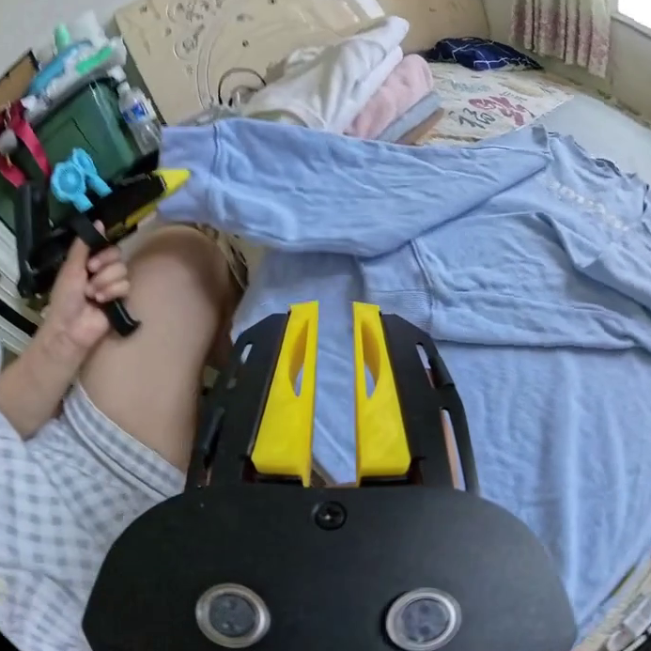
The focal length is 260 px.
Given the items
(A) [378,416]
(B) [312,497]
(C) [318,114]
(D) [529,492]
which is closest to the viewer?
(B) [312,497]

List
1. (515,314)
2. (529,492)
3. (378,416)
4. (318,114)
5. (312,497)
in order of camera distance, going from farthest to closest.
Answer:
(318,114) → (515,314) → (529,492) → (378,416) → (312,497)

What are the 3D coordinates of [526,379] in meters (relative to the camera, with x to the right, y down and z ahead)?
(0.164, 0.046, 0.177)

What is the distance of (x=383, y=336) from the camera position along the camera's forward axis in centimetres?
9.8

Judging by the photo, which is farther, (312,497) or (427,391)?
(427,391)

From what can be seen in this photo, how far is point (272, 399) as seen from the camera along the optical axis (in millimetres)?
78

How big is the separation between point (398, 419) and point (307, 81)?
0.408 metres

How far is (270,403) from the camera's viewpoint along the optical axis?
0.077 meters

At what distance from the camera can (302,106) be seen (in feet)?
0.861

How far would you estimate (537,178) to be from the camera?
27.4 cm

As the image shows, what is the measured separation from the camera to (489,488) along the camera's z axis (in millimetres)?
148

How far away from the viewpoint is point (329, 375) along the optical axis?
8.56 inches

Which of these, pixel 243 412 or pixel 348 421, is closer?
pixel 243 412

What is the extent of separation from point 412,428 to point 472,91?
39.61 inches

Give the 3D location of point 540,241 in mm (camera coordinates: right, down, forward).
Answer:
(244, -92, 232)

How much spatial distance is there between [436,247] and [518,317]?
110 mm

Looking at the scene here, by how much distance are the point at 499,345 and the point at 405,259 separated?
0.122m

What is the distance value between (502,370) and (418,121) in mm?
526

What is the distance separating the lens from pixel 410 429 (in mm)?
67

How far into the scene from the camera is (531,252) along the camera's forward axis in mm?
229

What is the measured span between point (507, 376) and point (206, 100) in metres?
1.207

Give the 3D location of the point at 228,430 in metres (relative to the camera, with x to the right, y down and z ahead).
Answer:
(-0.027, 0.029, 0.068)

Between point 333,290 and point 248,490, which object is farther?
point 333,290
